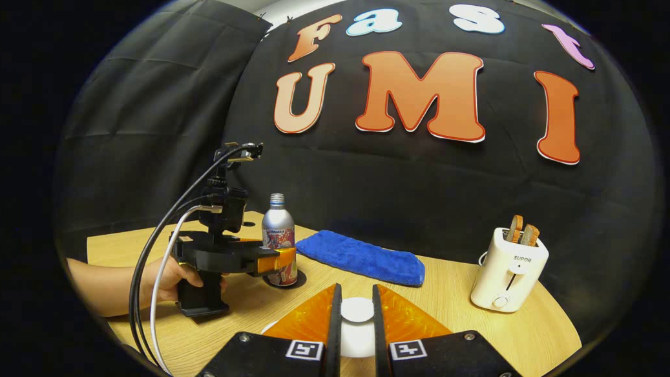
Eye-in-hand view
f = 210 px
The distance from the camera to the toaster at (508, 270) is 22.2 centimetres.
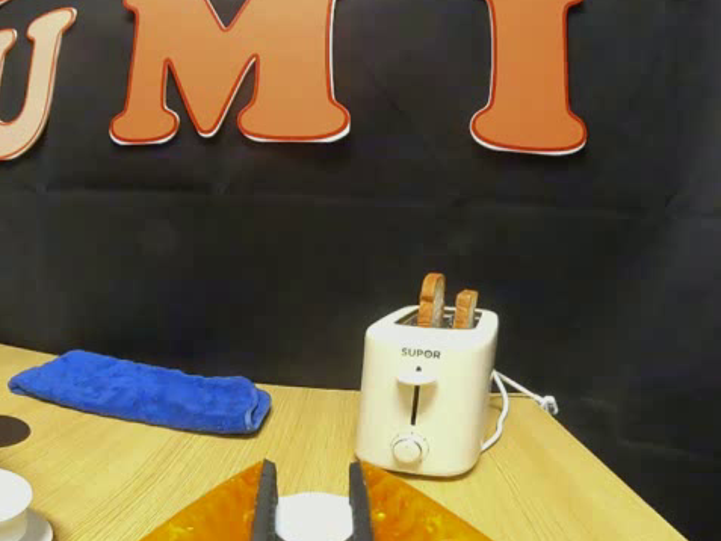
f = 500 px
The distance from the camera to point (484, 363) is 38.8 centimetres.
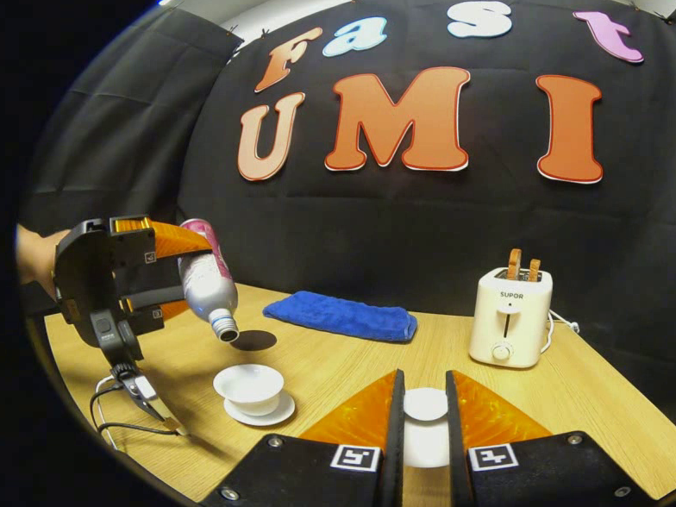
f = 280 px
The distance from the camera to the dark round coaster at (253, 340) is 49.7 centimetres.
